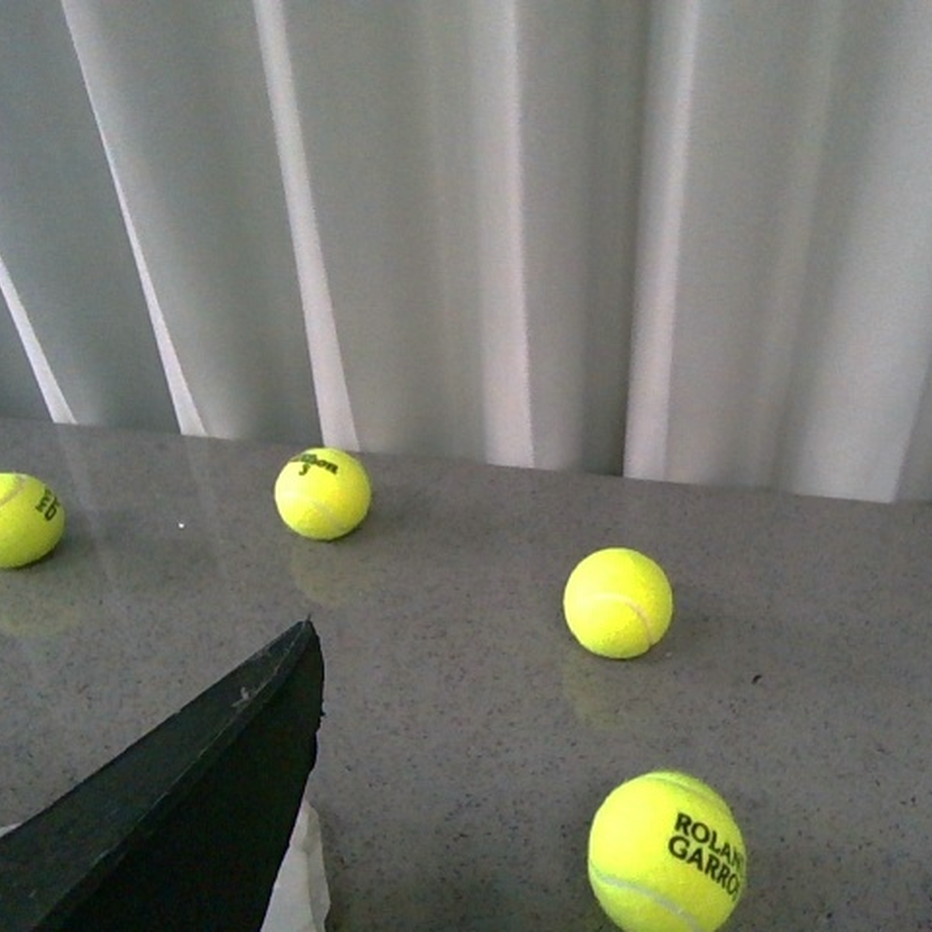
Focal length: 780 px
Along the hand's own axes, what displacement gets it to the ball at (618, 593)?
right: 0.020 meters / down: 0.218 meters / forward: 0.283 meters
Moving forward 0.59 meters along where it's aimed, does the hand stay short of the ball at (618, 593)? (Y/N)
N
